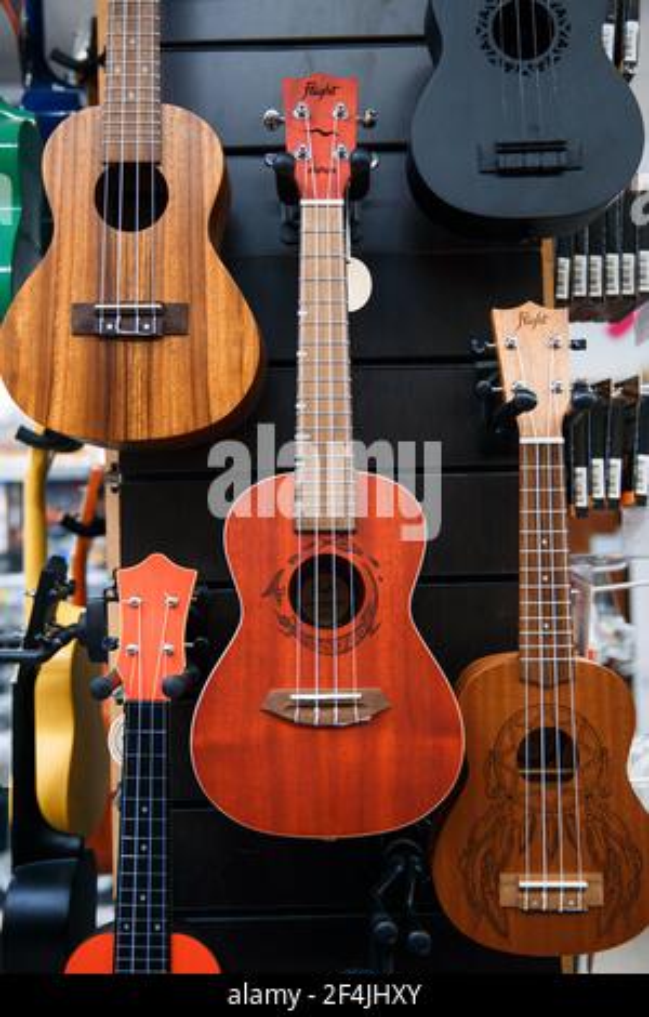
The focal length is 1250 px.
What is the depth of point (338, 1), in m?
1.228
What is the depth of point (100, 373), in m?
1.050
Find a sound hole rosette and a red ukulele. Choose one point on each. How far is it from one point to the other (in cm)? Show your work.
Sound hole rosette: at (513, 756), depth ≈ 103.8 cm
Red ukulele: at (323, 576), depth ≈ 104.5 cm
Difference in the image plane ≈ 21.6 cm
Depth difference = 104.5 - 103.8 = 0.7 cm
Total distance = √(difference in the image plane² + depth difference²) = √(21.6² + 0.7²) = 21.6 cm
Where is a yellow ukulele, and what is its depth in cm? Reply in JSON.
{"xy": [63, 687], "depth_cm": 119.6}
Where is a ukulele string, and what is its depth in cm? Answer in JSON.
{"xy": [329, 399], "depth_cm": 104.7}
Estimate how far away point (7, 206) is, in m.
1.129
